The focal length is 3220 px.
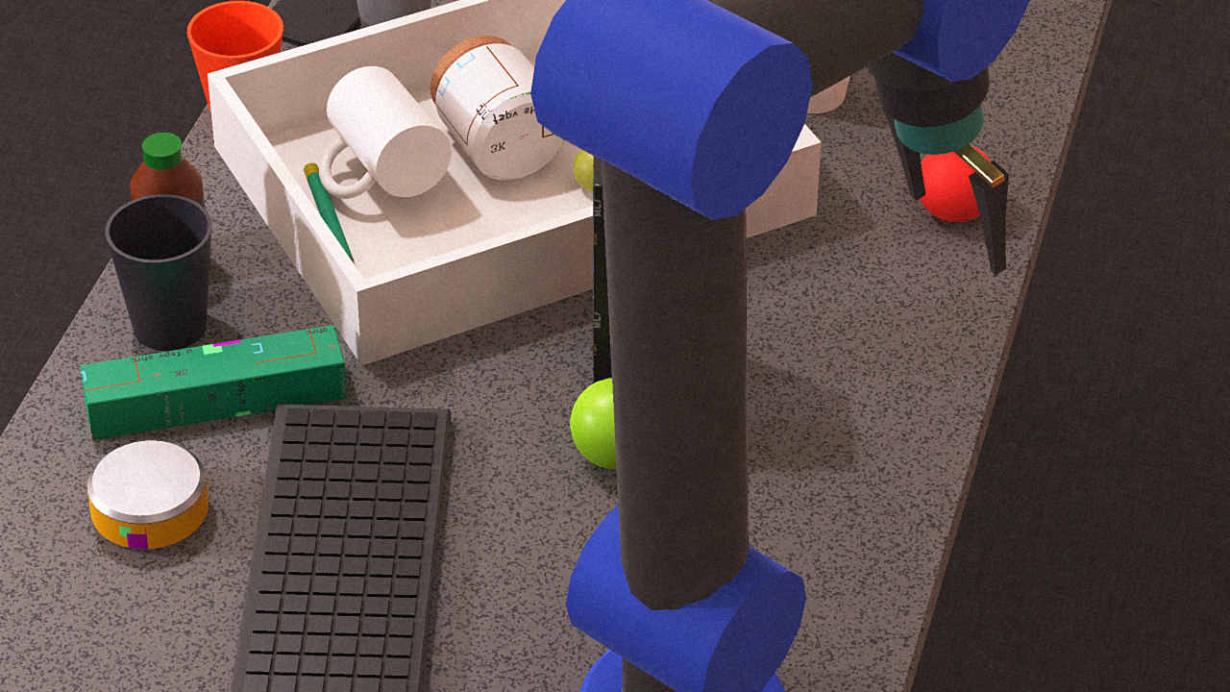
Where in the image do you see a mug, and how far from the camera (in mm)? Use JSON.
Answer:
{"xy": [383, 135], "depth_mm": 2537}

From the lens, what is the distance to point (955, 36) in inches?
76.48

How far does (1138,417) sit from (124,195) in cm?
115.0

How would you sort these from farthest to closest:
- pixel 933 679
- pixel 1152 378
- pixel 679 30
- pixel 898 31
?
pixel 1152 378, pixel 933 679, pixel 898 31, pixel 679 30

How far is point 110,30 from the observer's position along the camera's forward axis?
3.844 metres

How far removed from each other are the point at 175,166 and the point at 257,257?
4.92 inches

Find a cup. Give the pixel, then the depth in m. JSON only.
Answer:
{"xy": [162, 267], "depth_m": 2.403}

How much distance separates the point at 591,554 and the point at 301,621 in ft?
0.872

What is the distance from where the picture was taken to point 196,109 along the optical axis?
3.732 metres

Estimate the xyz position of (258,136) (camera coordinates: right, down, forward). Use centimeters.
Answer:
(-28.2, -16.5, 255.0)

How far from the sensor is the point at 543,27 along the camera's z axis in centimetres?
273.5

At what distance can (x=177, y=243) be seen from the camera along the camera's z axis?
2478 millimetres

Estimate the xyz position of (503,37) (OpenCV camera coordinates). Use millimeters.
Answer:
(-94, -260, 2721)

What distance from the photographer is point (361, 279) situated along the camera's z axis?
2.423 m

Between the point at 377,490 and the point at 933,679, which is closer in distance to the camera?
the point at 377,490

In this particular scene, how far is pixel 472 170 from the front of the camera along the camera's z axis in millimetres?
2635

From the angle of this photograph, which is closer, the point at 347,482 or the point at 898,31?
the point at 898,31

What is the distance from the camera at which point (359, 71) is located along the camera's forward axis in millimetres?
2600

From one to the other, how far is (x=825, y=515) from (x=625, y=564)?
1.064 ft
